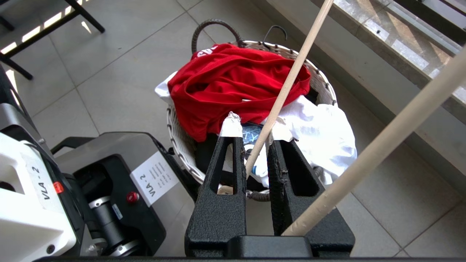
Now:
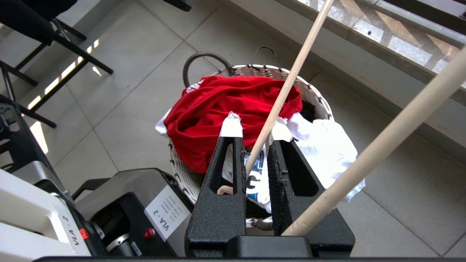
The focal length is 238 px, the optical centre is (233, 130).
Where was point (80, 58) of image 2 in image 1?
[68, 9]
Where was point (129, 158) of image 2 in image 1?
[113, 123]
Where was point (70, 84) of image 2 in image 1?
[54, 36]
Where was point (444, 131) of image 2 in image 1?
[424, 137]
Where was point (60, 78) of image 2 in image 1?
[42, 27]
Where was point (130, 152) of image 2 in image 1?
[114, 117]
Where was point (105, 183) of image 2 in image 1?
[88, 142]
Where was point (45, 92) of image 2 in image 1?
[22, 39]
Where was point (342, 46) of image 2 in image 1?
[348, 41]
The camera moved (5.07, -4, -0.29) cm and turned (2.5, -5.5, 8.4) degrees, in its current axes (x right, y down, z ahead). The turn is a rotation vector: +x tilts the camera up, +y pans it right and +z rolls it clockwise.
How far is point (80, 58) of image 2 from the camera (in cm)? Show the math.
In image 1: (68, 9)
Lens distortion: small
With the camera's turn undone = (68, 9) rotated by (-2.5, 5.5, -8.4) degrees = (89, 50)
Parallax in x = 89 - 80 = 9 px, too small to triangulate
Depth by eye ≈ 134.5 cm
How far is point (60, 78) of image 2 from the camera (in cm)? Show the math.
In image 1: (42, 27)
Lens distortion: small
With the camera's turn undone = (42, 27) rotated by (-2.5, 5.5, -8.4) degrees = (68, 70)
Parallax in x = 68 - 60 = 8 px, too small to triangulate
Depth by eye ≈ 134.6 cm
